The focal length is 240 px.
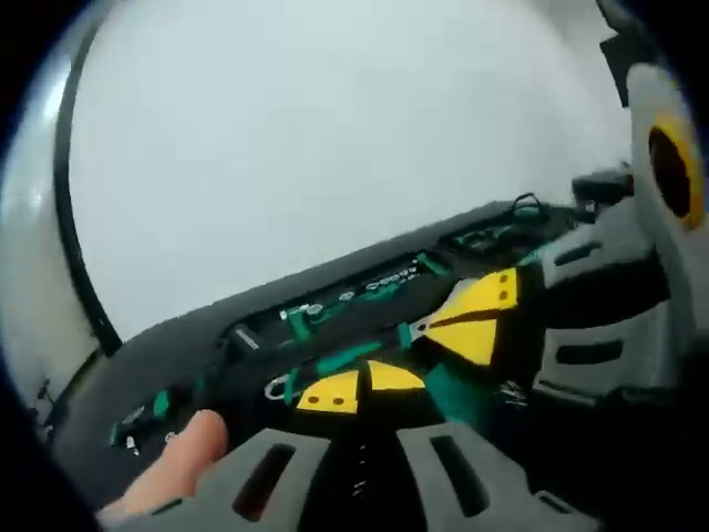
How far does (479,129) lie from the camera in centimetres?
52.8

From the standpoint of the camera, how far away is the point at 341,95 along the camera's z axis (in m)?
0.410

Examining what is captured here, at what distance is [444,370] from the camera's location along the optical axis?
11.3 cm

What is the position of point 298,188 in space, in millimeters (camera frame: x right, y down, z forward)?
(-121, -155, 445)

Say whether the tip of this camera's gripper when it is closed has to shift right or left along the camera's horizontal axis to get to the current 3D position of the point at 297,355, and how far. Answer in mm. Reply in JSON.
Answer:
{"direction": "left", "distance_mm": 44}

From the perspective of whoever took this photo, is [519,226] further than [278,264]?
No

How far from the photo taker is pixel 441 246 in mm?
295

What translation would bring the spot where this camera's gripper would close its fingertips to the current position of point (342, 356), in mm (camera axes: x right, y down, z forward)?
(-8, 11, 27)

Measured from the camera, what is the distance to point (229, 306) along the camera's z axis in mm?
374

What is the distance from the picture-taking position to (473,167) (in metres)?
0.556

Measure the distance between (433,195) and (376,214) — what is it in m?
0.161

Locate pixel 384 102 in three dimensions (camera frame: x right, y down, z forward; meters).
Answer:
(0.060, -0.374, 0.440)

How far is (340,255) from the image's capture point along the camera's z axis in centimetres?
50.7

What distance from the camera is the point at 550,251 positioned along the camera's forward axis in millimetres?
80

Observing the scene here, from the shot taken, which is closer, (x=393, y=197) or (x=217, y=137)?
(x=217, y=137)

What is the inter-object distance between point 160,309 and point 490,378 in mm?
624

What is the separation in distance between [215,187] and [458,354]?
48.6 centimetres

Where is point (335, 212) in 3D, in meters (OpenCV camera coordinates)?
(-0.049, -0.112, 0.481)

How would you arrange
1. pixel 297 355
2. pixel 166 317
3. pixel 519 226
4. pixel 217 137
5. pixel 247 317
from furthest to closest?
pixel 166 317, pixel 217 137, pixel 519 226, pixel 247 317, pixel 297 355

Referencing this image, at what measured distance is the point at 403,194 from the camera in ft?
1.695

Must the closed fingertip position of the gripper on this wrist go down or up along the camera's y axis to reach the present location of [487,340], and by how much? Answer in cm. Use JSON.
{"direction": "up", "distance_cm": 2.0}

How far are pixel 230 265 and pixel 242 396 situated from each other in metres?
0.374

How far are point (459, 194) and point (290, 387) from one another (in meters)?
0.594

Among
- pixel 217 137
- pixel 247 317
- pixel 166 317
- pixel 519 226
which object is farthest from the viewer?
pixel 166 317

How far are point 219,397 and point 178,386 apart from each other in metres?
0.105

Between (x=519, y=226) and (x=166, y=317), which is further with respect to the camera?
(x=166, y=317)

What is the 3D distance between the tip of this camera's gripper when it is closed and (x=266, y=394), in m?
0.069
